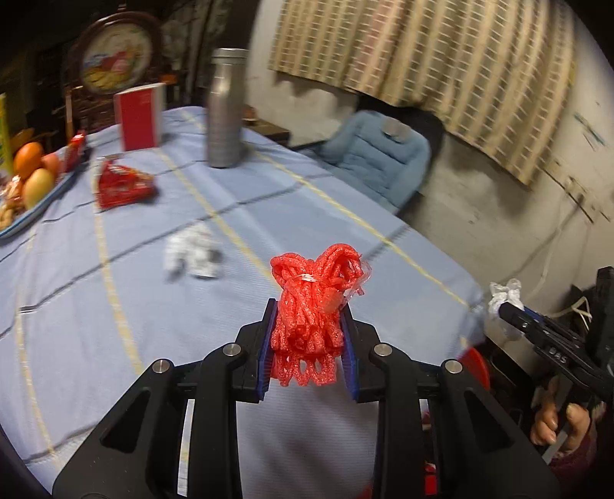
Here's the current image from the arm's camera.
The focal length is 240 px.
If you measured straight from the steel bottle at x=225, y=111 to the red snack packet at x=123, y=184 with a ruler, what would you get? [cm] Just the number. 19.3
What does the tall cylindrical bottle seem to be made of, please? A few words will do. Brushed metal, perhaps steel
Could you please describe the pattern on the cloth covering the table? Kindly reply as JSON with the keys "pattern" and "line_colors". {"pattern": "widely spaced crossing lines", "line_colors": ["yellow", "dark grey"]}
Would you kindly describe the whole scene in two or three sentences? A black gripper holds a bundle of bright red-orange, cord-like material above a table covered with a cloth. On the table are a bottle, a red box, a shiny red packet, a crumpled white item and a dish of fruit. A blue padded seat and a patterned curtain are in the background, and at the right a hand is holding another black gripper with something white in its tips.
